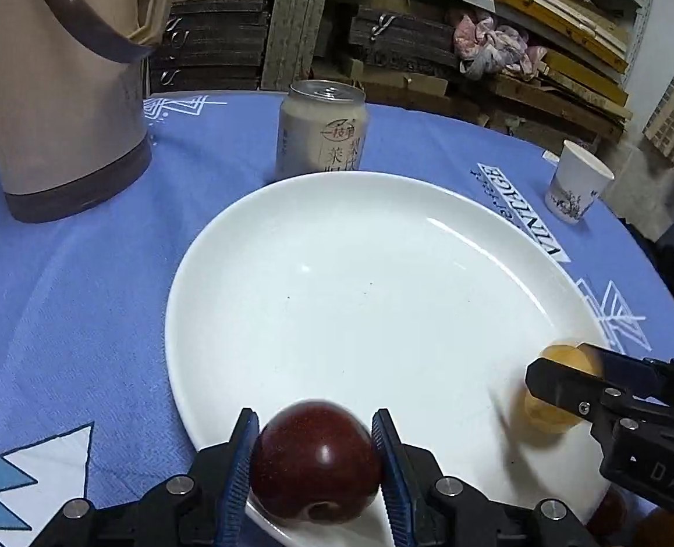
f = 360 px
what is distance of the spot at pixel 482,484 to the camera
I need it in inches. About 5.3 inches.
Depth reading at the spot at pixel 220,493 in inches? The spot at pixel 220,493 sits about 2.6 inches away.
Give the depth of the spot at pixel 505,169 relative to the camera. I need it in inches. About 16.7 inches from the camera.
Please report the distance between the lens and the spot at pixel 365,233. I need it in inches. 9.7 inches from the camera.
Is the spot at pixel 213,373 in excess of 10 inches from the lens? Nope.
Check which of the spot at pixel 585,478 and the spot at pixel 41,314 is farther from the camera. the spot at pixel 41,314
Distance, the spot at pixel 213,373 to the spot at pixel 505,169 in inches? I get 17.2 inches.
